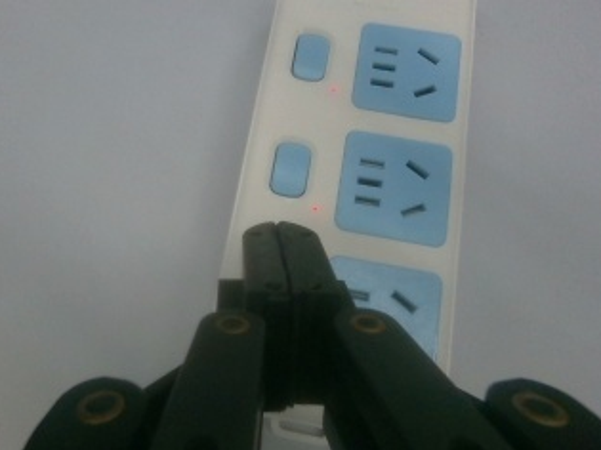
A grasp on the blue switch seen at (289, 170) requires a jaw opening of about 1.1 cm.
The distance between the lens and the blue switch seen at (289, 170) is 13.6 cm.
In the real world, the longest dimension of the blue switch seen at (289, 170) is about 1.8 cm.
